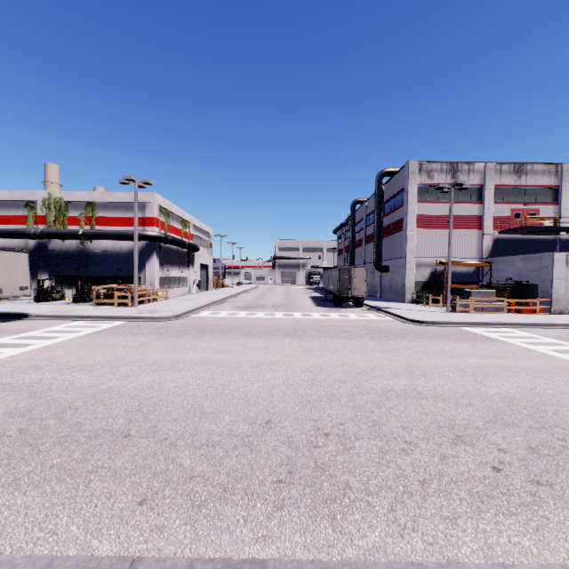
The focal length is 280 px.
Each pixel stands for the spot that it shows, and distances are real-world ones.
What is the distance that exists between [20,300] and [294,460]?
35.6m

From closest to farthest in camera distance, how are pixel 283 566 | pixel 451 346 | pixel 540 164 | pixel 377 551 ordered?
pixel 283 566 → pixel 377 551 → pixel 451 346 → pixel 540 164

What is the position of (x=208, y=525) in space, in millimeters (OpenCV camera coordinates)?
(-891, 2830, 3336)

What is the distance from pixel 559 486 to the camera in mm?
4062

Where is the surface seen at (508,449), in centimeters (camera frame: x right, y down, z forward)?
(390, 286, 494)

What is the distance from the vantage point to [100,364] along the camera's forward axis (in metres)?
9.20

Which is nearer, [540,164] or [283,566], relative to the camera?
[283,566]

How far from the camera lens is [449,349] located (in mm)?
11789

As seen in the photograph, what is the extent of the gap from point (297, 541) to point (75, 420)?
5009mm

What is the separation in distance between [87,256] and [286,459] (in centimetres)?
3250

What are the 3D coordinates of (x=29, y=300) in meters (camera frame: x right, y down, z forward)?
(-24.72, 1.60, 27.61)

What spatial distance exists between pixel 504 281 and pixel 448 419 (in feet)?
82.2

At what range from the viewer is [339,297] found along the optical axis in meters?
27.3

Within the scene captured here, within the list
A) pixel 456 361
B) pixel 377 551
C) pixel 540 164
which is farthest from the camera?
pixel 540 164

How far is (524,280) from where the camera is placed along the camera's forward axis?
2481 centimetres

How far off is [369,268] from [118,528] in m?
43.4

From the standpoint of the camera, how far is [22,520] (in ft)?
11.0

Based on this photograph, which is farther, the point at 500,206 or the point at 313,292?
the point at 313,292

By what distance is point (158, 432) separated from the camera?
5.28 meters

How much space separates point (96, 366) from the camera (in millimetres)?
8930

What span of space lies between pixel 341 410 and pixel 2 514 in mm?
5480

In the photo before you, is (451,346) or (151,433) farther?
(451,346)

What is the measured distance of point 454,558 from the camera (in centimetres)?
299
